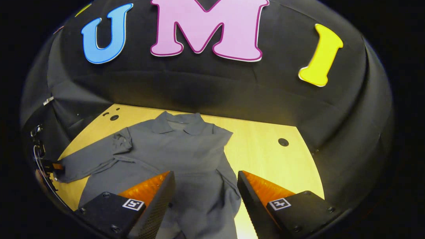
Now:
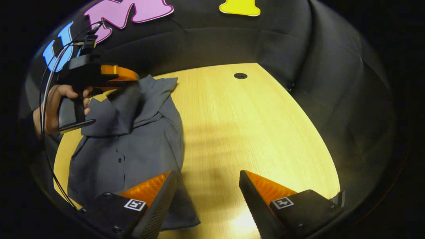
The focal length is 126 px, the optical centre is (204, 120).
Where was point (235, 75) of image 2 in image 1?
[279, 140]
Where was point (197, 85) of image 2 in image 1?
[248, 144]
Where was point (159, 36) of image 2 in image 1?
[231, 81]
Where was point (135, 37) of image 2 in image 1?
[206, 71]
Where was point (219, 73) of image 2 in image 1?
[267, 133]
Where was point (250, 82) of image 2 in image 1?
[291, 151]
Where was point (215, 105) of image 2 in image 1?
[264, 172]
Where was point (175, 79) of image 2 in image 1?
[230, 132]
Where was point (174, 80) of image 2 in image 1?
[230, 133]
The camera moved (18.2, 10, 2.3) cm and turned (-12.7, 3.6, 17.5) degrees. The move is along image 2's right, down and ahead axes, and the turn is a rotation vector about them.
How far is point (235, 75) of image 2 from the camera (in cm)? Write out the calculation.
Same point in image 1: (279, 140)
Lens distortion: too large to triangulate
Depth by eye ≈ 49.5 cm
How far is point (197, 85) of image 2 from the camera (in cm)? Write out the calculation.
Same point in image 1: (248, 144)
Lens distortion: too large to triangulate
Depth by eye ≈ 46.8 cm
